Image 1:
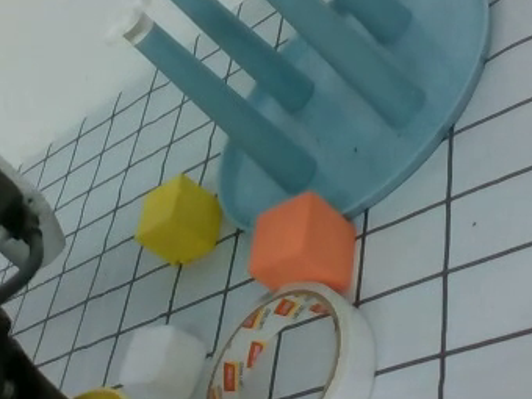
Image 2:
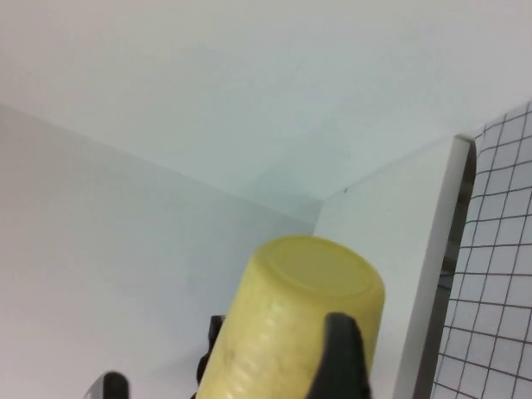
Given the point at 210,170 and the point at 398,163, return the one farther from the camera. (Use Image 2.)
point at 210,170

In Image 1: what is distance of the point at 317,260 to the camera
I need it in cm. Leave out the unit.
39.5

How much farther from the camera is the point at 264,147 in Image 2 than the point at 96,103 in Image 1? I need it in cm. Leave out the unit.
38.9

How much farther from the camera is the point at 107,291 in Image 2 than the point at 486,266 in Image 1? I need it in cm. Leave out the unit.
90.8

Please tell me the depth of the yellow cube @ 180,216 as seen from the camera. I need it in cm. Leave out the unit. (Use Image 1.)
47.3

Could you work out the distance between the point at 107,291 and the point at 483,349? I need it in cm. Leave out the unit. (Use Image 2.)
91.7

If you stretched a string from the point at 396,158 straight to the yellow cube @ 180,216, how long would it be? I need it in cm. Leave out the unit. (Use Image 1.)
11.4

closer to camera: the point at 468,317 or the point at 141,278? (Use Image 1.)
point at 468,317

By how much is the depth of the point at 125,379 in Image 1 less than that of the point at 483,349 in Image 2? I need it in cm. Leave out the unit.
18.1

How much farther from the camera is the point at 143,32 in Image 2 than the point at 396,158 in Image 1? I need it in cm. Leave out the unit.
41.5

